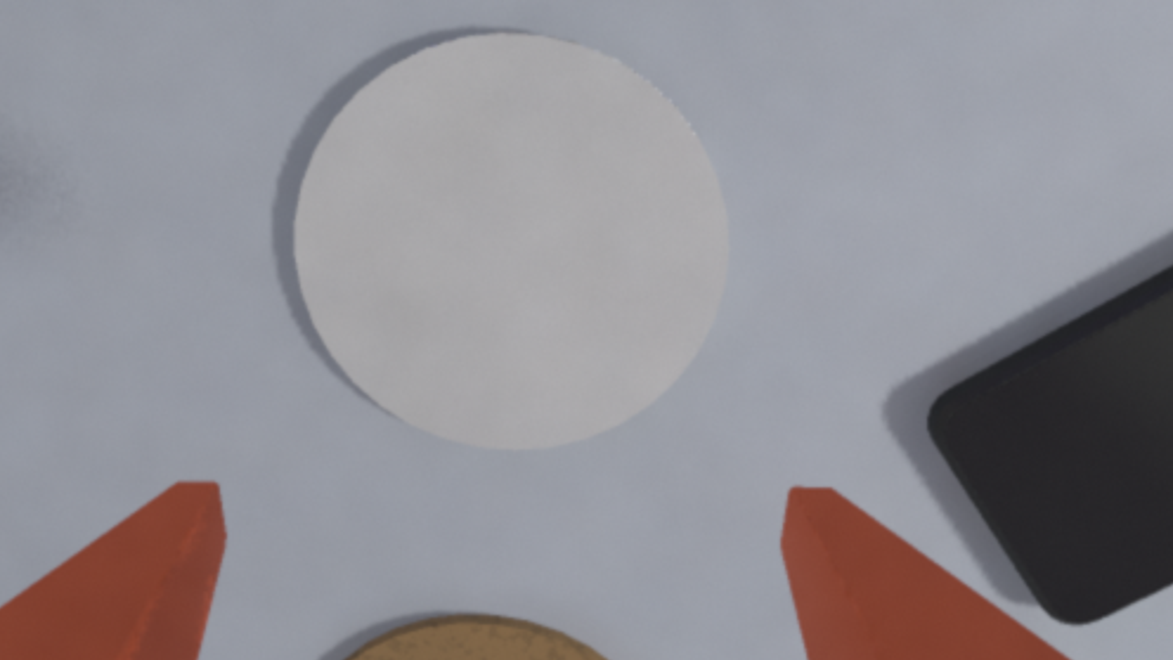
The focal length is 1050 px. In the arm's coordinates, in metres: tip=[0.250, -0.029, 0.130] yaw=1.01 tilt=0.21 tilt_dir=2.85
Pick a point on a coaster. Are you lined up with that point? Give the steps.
Coaster: at (512, 240)
Going straight down, the gripper lands at: (526, 287)
Error right in the picture ~ -0.002 m
Error up in the picture ~ 0.011 m
Picture right, in the arm's axes = (cos(yaw), sin(yaw)) = (cos(1.01), sin(1.01)) = (0.532, 0.847)
Picture up, in the arm's axes = (-sin(yaw), cos(yaw)) = (-0.847, 0.532)
Move = error right * picture right + error up * picture up = -0.002 * (0.532, 0.847) + 0.011 * (-0.847, 0.532) = (-0.010, 0.004) m
Goal = tip + move = (0.250, -0.029) + (-0.010, 0.004) = (0.240, -0.025) m
Distance to move = sqrt((-0.010)**2 + 0.004**2) = 0.011 m
Lined up (within 0.02 m)? 0.011 < 0.02, so yes
